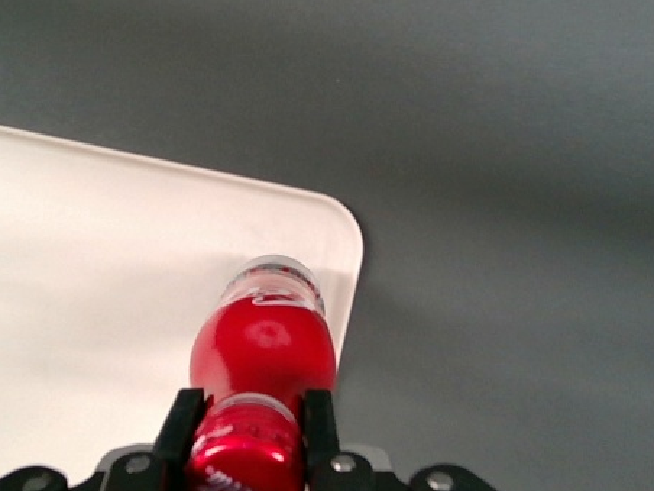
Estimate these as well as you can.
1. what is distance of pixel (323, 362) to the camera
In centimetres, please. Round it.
17 centimetres.
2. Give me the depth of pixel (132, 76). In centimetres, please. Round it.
34 centimetres.
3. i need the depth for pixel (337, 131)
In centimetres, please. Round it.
35 centimetres.
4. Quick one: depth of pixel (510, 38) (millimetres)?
347 millimetres.
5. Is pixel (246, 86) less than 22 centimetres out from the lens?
No.
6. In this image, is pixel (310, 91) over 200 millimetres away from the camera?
Yes.
